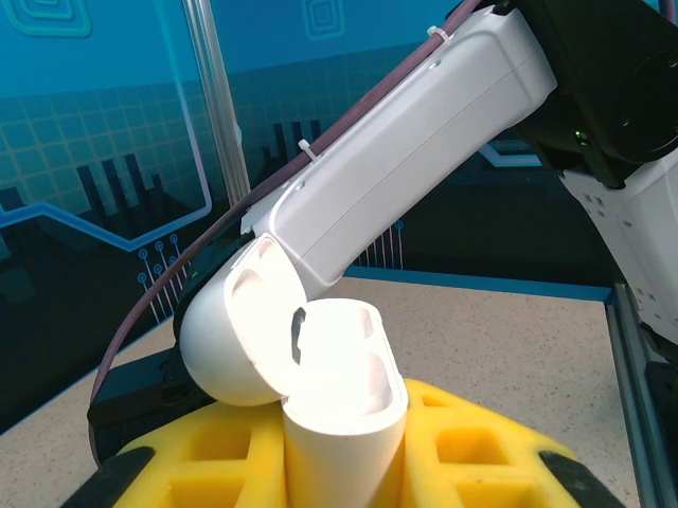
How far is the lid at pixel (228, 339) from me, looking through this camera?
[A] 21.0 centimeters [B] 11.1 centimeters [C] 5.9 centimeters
C
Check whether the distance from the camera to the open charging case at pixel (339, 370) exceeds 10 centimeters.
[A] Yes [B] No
B
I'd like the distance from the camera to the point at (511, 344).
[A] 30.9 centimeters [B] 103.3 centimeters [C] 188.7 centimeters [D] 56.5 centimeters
D
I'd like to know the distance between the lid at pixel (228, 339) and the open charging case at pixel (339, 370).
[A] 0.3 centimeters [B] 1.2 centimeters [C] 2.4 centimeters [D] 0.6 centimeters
C
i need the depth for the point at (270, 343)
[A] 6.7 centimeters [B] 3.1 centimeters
A
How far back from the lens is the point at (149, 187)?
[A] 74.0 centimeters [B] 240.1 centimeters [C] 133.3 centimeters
A
